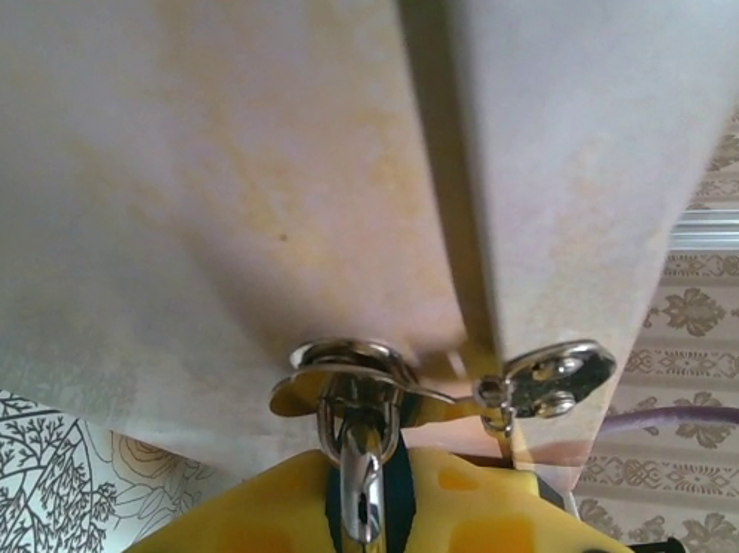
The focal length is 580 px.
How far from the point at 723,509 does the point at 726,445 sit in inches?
2.89

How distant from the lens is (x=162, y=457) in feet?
0.519

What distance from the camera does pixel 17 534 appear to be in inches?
4.45

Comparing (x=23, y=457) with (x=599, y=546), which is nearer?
(x=599, y=546)

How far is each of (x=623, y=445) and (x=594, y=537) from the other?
2.394 ft

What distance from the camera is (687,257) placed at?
796 millimetres

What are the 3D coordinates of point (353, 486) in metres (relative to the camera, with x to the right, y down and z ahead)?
(-0.002, 0.023, 0.062)

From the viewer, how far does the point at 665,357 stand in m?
0.747

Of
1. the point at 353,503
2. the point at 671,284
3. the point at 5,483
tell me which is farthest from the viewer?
the point at 671,284

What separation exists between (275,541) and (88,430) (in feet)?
0.274

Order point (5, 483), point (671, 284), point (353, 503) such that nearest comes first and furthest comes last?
point (353, 503), point (5, 483), point (671, 284)

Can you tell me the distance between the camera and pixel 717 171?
2.321 feet

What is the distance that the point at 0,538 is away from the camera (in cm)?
11.0

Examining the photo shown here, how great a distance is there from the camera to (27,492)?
0.115m

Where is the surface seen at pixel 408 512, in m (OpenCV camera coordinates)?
(0.005, 0.030, 0.074)

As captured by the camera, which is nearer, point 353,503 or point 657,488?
point 353,503

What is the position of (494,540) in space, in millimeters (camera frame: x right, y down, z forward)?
(15, 32, 69)

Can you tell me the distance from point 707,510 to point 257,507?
75.2 cm

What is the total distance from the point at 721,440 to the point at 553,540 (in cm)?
75.7

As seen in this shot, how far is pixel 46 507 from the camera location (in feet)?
0.395

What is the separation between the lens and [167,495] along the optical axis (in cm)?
16.0

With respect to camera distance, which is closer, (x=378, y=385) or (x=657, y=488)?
(x=378, y=385)
